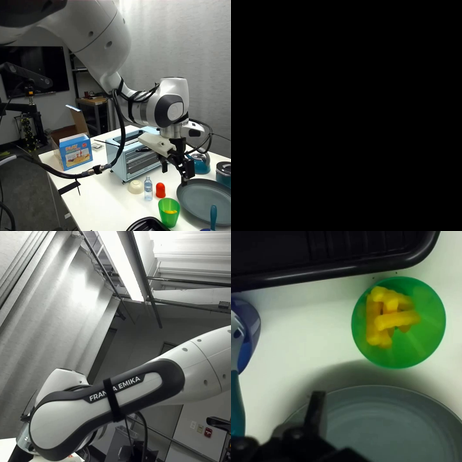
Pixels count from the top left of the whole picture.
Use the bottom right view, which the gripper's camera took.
What depth does the camera see the black tray located at (x=304, y=275) at? Measure in cm. Return JSON.
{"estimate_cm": 30.1}
I'd like the distance from the camera to the grey plate located at (x=387, y=430). Measure in cm. Return JSON.
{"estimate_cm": 38.5}
Need depth of the green cup located at (x=418, y=349) from the camera. Measure in cm. Return JSON.
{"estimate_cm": 29.0}
Quick check: width of the green cup located at (x=418, y=349)? Measure in cm. Return JSON.
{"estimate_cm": 8.3}
